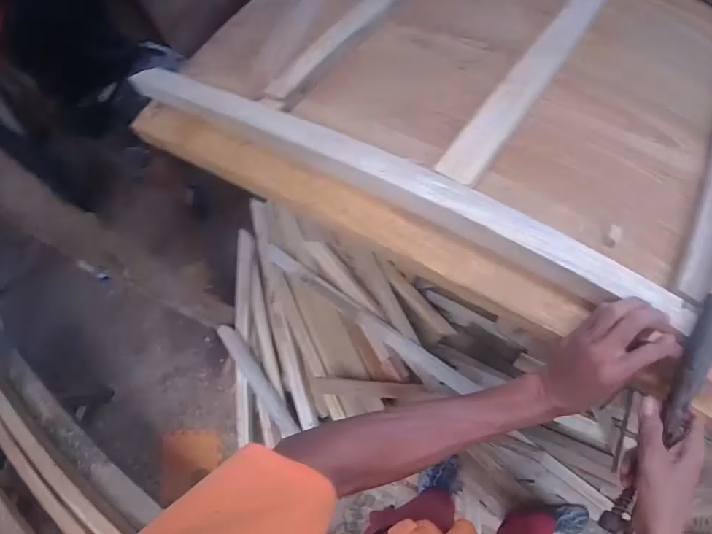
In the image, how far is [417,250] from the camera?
0.503 meters

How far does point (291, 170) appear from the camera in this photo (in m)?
0.568

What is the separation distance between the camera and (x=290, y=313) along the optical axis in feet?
4.794

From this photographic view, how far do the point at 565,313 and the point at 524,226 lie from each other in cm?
10.4

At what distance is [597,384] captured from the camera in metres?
0.365

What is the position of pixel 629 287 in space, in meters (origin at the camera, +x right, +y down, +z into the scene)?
(0.275, 0.017, 0.393)

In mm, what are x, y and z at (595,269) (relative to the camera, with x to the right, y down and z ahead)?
(240, 0, 407)

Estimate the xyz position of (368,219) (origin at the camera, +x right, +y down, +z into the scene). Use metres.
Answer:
(0.014, -0.056, 0.526)

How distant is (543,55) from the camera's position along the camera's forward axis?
0.536 metres

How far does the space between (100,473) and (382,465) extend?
4.191 ft

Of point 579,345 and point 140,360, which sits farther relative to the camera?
point 140,360

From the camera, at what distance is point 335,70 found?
65.7cm

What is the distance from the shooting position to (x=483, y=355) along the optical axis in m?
1.362

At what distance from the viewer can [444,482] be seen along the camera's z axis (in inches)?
52.25

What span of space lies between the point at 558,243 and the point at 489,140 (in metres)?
0.152

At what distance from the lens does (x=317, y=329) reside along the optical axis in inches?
56.08

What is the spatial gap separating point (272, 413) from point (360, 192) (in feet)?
3.657

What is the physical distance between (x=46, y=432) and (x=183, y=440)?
57.0 cm

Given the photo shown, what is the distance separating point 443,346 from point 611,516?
113.1 cm
